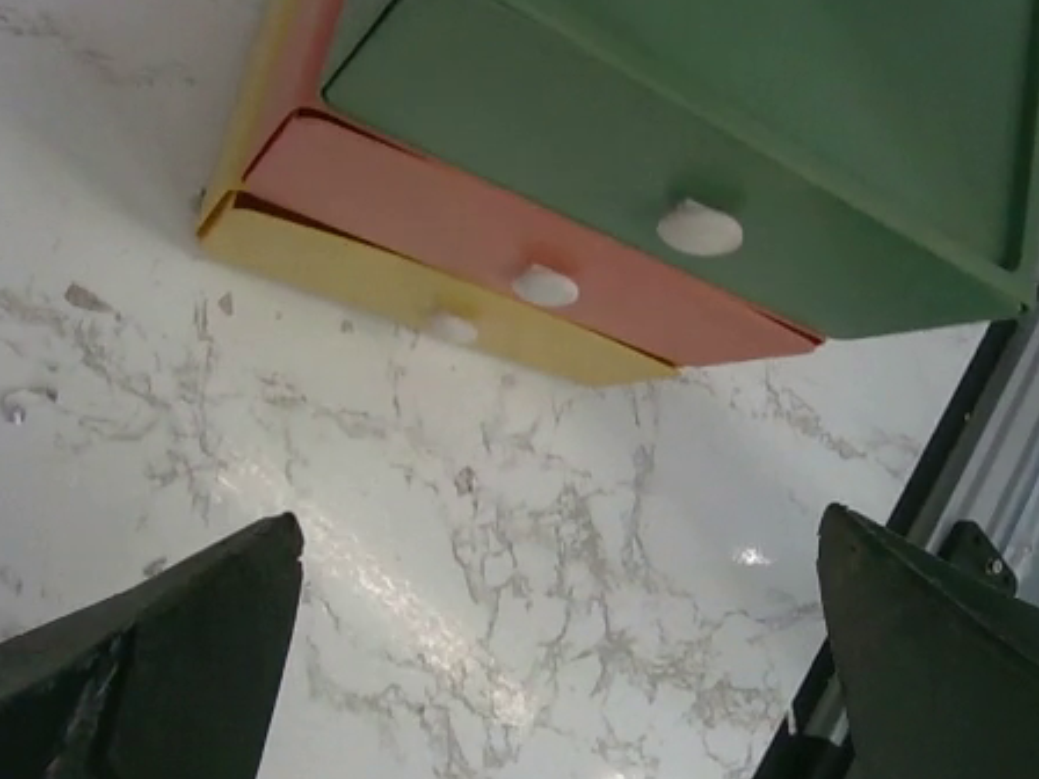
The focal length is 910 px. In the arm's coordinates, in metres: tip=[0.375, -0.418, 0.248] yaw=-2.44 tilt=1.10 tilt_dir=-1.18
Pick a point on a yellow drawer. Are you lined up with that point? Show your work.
Yellow drawer: at (337, 267)
Spot straight below the gripper: (248, 533)
Error right in the picture ≈ 0.016 m
Error up in the picture ≈ 0.093 m
Picture right, in the arm's axes = (cos(yaw), sin(yaw)) = (cos(-2.44), sin(-2.44)) = (-0.764, -0.645)
Picture up, in the arm's axes = (-sin(yaw), cos(yaw)) = (0.645, -0.764)
Move = error right · picture right + error up · picture up = 0.016 · (-0.764, -0.645) + 0.093 · (0.645, -0.764) = (0.048, -0.081) m
Target = tip + move = (0.375, -0.418) + (0.048, -0.081) = (0.423, -0.499) m
Distance to move = √(0.048² + (-0.081)²) = 0.094 m
Lined up (within 0.02 m)? 0.094 ≥ 0.02, so no
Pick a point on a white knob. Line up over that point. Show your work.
White knob: at (694, 228)
Spot straight below the gripper: (248, 533)
Error right in the picture ≈ 0.063 m
Error up in the picture ≈ 0.074 m
Picture right, in the arm's axes = (cos(yaw), sin(yaw)) = (cos(-2.44), sin(-2.44)) = (-0.764, -0.645)
Picture up, in the arm's axes = (-sin(yaw), cos(yaw)) = (0.645, -0.764)
Move = error right · picture right + error up · picture up = 0.063 · (-0.764, -0.645) + 0.074 · (0.645, -0.764) = (0.000, -0.097) m
Target = tip + move = (0.375, -0.418) + (0.000, -0.097) = (0.375, -0.515) m
Distance to move = √(0.000² + (-0.097)²) = 0.097 m
Lined up before moving (within 0.02 m)? 0.097 ≥ 0.02, so no
